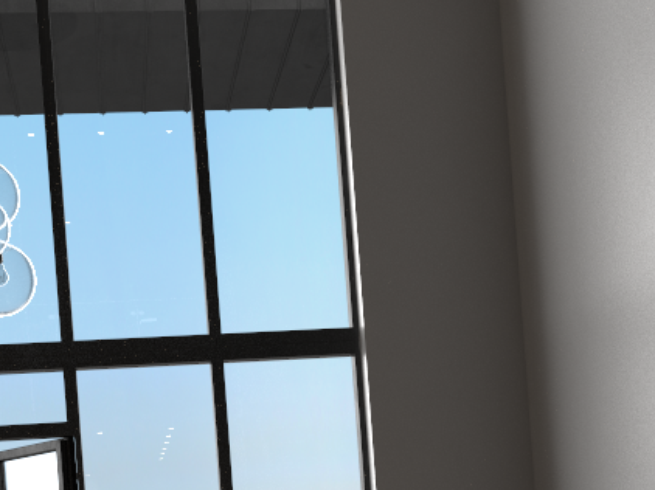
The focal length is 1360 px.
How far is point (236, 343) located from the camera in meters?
8.07

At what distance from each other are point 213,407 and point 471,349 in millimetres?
1560

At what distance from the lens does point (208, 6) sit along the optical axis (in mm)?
8630

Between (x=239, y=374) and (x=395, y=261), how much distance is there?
113 centimetres

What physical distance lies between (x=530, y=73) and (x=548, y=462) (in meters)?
2.18

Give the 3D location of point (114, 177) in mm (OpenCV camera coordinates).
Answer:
(-1256, -379, 8303)

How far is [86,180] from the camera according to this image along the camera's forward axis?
326 inches

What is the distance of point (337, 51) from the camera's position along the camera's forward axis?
28.1 ft

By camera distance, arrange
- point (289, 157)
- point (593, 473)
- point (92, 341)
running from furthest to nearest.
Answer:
point (289, 157) > point (92, 341) > point (593, 473)

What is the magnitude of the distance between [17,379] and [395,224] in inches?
93.8

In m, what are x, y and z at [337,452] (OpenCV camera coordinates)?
(0.06, 1.22, 8.11)

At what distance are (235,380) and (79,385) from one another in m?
0.91

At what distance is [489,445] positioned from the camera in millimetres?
7984

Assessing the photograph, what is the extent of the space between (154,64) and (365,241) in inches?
64.7

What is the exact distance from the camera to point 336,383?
8209 millimetres

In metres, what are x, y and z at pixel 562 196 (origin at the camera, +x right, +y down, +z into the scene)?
(1.25, -0.24, 7.49)

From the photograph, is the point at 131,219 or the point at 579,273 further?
the point at 131,219

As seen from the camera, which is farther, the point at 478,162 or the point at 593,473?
the point at 478,162

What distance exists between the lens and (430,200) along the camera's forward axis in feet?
27.2

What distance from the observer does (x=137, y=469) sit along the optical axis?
791 centimetres

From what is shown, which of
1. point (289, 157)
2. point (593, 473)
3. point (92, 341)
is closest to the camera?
point (593, 473)

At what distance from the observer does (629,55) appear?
21.6ft

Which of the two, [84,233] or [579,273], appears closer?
[579,273]
